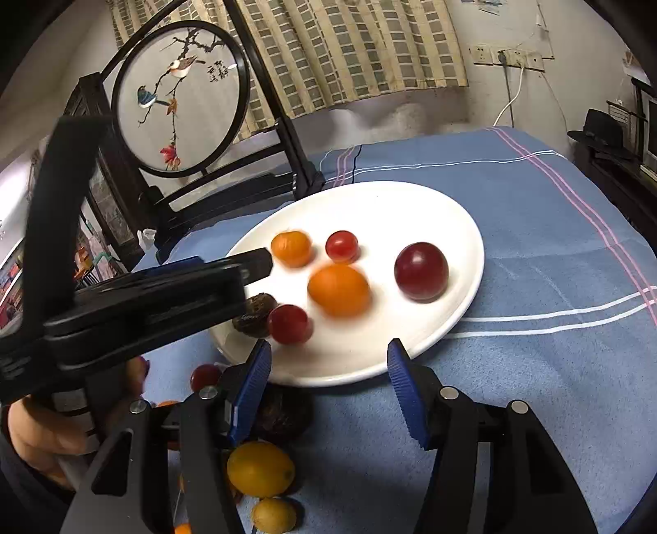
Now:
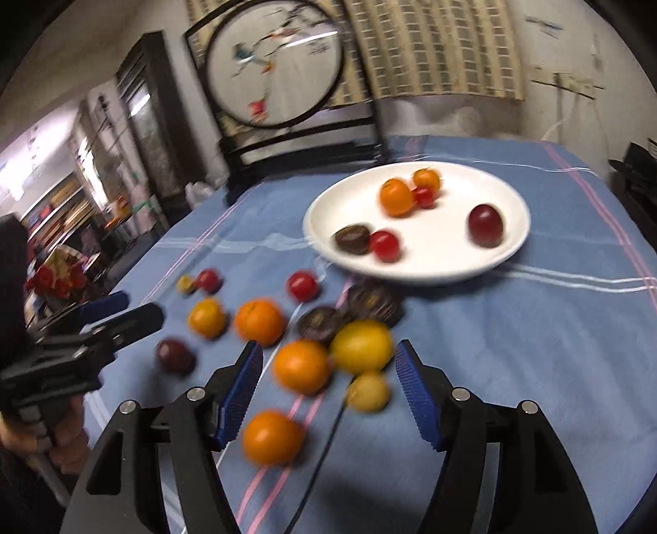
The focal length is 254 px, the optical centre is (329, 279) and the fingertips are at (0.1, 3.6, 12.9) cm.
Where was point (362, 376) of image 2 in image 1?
[260, 505]
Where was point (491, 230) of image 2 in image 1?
[430, 277]
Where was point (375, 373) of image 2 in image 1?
[274, 501]
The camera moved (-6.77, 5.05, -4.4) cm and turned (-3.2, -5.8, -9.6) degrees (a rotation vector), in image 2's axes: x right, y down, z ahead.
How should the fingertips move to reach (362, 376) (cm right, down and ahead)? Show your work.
Match in image 1: (260, 505)
Lens distortion: too large to triangulate
Depth by eye ≈ 14.8 cm
Right of the camera ≈ 2.0 cm
Down from the camera ≈ 6.0 cm
Offset = (right, down, depth) - fingertips = (2.0, 6.0, 14.8) - (0.1, 3.6, 12.9) = (1.9, 2.4, 1.9) cm
If I closed now, would that point be between the fingertips? no
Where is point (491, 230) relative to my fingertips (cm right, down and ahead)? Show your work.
Match in image 1: (430, 277)
Lens distortion: too large to triangulate
Depth by eye ≈ 19.8 cm
Right of the camera ≈ 15.1 cm
Down from the camera ≈ -4.6 cm
Offset = (right, down, depth) - fingertips = (15.1, -4.6, 19.8) - (0.1, 3.6, 12.9) = (15.0, -8.2, 6.9) cm
If I closed now, would that point be between the fingertips? no
